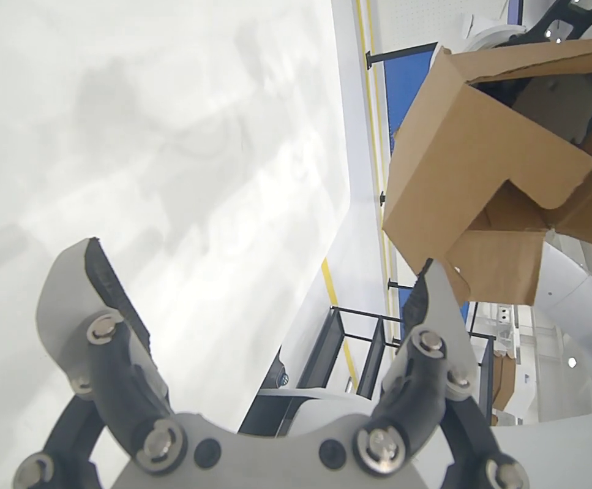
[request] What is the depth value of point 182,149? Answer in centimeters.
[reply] 24.3
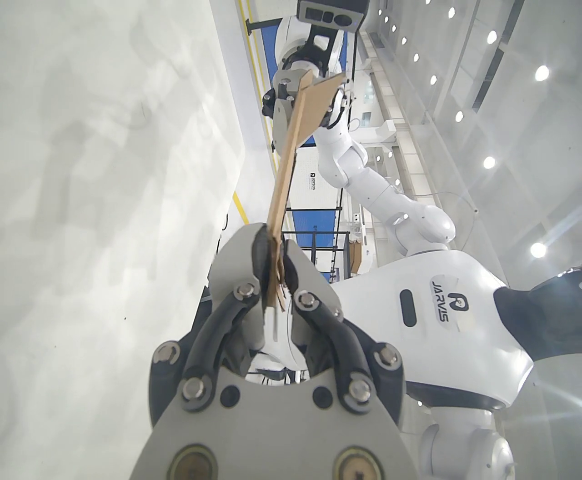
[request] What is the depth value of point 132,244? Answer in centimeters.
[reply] 27.0
